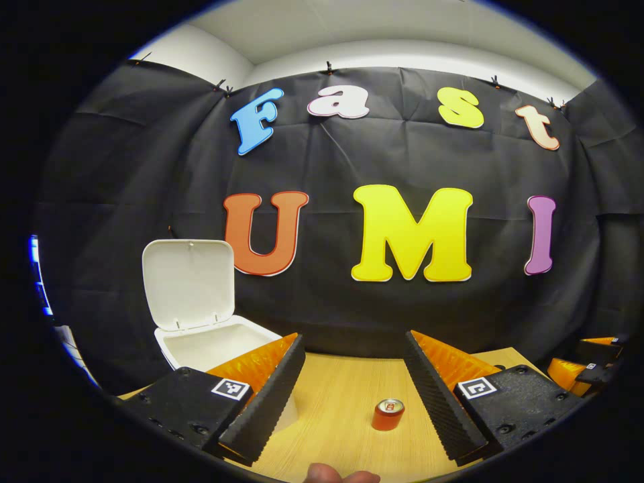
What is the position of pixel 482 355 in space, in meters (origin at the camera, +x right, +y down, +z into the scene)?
(0.518, 0.444, 0.469)

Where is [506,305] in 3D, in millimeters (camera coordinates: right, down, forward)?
(552, 225, 448)

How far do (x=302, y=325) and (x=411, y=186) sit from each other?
1.869ft

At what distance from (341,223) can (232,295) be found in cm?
35.8

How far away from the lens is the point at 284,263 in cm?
63.0

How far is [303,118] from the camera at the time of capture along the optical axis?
2.170 feet

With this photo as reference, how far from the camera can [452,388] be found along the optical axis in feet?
0.192

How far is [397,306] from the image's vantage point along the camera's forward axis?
0.543 metres

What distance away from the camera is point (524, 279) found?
1.399 feet

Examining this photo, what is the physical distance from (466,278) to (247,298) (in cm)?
66.9

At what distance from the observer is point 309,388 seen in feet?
1.499

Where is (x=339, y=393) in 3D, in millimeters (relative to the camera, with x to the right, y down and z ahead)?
(24, 452, 431)

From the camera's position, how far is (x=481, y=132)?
0.480 m

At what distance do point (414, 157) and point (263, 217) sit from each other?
50.7 centimetres

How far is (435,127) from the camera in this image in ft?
1.776

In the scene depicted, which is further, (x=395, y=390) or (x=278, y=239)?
(x=278, y=239)

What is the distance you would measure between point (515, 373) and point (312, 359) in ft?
2.237

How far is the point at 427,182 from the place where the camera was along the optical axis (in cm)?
53.9

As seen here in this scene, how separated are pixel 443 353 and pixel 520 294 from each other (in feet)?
2.127

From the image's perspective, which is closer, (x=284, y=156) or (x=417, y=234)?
(x=417, y=234)
